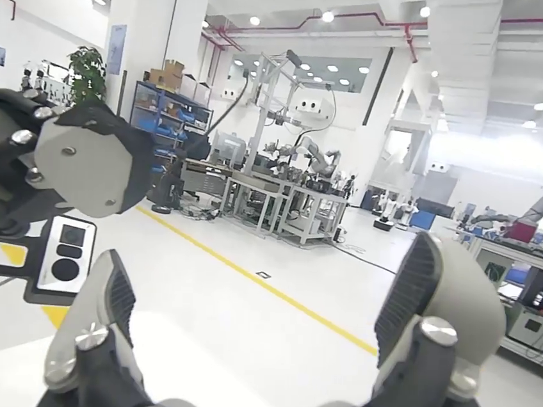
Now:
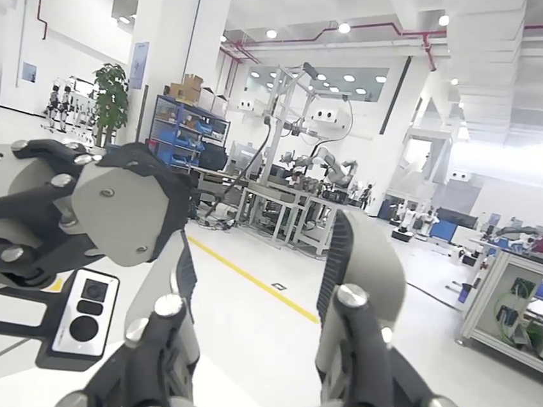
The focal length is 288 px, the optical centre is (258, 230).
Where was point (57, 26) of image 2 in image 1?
[27, 6]
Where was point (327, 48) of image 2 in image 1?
[311, 37]
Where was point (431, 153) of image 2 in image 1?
[411, 145]
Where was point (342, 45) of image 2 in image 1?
[325, 34]
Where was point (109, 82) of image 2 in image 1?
[84, 66]
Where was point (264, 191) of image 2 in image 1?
[249, 181]
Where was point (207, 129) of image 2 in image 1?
[190, 118]
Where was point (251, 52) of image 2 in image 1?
[234, 39]
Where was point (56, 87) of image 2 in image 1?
[27, 71]
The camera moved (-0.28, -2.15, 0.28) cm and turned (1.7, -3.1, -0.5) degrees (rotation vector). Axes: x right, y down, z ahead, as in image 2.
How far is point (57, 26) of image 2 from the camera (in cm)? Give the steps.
Same point in image 1: (27, 6)
Lens distortion: small
Without the rotation = (27, 6) rotated by (-1.7, 3.1, 0.5) degrees = (58, 26)
Disparity in x = 58 - 57 = 1 px, too small to triangulate
Depth ≈ 609.0 cm
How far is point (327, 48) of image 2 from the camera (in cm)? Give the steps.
Same point in image 1: (311, 37)
Lens distortion: small
Without the rotation = (311, 37) rotated by (-1.7, 3.1, 0.5) degrees = (328, 48)
Disparity in x = 328 - 327 = 1 px, too small to triangulate
Depth ≈ 654.5 cm
